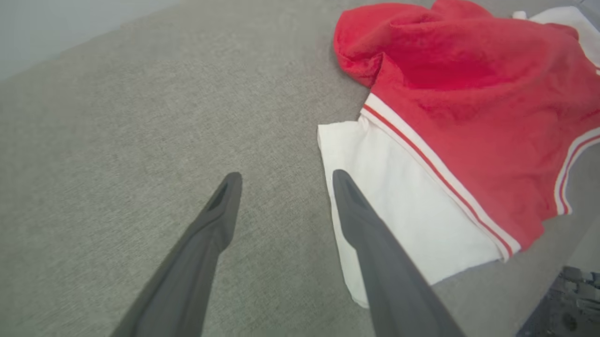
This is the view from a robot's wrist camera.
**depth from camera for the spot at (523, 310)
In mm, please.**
152

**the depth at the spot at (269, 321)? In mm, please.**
145

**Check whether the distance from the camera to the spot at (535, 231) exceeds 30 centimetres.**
Nope

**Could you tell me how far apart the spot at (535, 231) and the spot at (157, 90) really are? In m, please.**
0.344

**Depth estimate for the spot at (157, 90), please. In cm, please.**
21.8

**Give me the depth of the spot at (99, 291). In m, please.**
0.144

